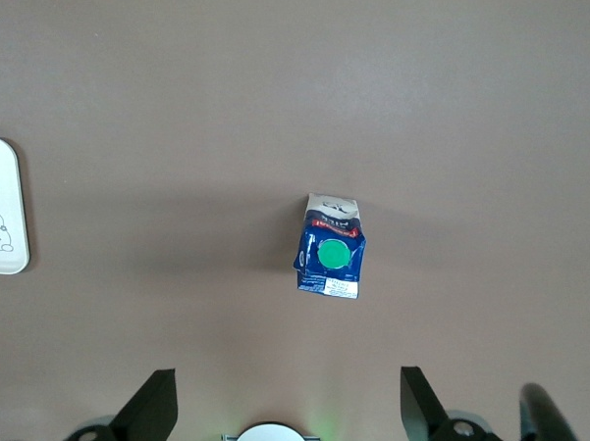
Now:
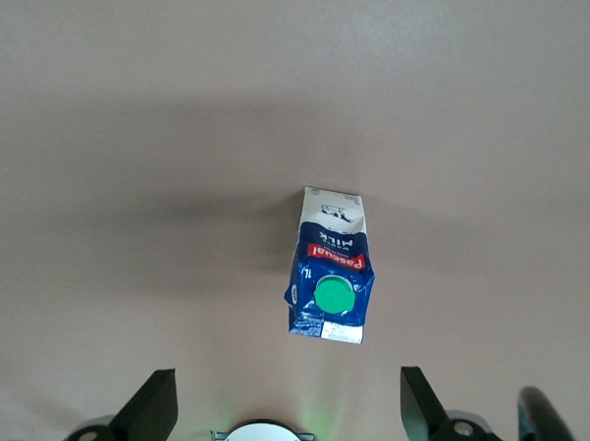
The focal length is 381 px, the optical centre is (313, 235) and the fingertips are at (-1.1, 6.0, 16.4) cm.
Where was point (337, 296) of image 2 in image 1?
[336, 254]
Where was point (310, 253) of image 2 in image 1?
[314, 224]
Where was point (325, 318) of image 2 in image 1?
[327, 275]
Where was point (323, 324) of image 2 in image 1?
[325, 282]
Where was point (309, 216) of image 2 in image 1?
[313, 206]
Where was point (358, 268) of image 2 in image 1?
[353, 236]
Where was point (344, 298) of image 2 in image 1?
[341, 255]
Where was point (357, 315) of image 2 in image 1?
[353, 272]
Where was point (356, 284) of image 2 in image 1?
[351, 246]
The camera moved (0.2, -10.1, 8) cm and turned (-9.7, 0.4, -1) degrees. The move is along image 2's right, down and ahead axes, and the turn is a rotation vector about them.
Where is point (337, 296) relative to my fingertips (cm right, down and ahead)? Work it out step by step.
In image 1: (336, 254)
Lens distortion: small
Without the rotation = (336, 254) rotated by (9.7, -0.4, 1) degrees = (334, 190)
Shift in y = 190 - 296 = -106 px
Pixels from centre = 190 - 235 = -45 px
Depth = (focal length * move down - pixels from centre * move ahead) / shift = (381 * (-10.1) - (-45) * 8) / (-106) = (-3848.1 - (-360)) / (-106) = -3488.1 / (-106) = 32.9 cm
Right of the camera = (x - centre x) * depth / focal length = (337 - 313) * 32.9 / 381 = 2.1 cm
Down from the camera = (y - centre y) * depth / focal length = (296 - 235) * 32.9 / 381 = 5.3 cm
From the fingertips = (right, down, depth) - fingertips = (2.1, 5.3, 32.9) - (-1.1, 6.0, 16.4) = (3.2, -0.7, 16.5) cm
Between the fingers? no
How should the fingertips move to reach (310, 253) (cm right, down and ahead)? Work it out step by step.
In image 1: (314, 224)
Lens distortion: small
Without the rotation = (314, 224) rotated by (9.7, -0.4, 1) degrees = (312, 158)
Shift in y = 158 - 253 = -95 px
Pixels from centre = 158 - 235 = -77 px
Depth = (focal length * move down - pixels from centre * move ahead) / shift = (381 * (-10.1) - (-77) * 8) / (-95) = (-3848.1 - (-616)) / (-95) = -3232.1 / (-95) = 34.0 cm
Right of the camera = (x - centre x) * depth / focal length = (310 - 313) * 34.0 / 381 = -0.3 cm
Down from the camera = (y - centre y) * depth / focal length = (253 - 235) * 34.0 / 381 = 1.6 cm
From the fingertips = (right, down, depth) - fingertips = (-0.3, 1.6, 34.0) - (-1.1, 6.0, 16.4) = (0.8, -4.4, 17.6) cm
Between the fingers? no
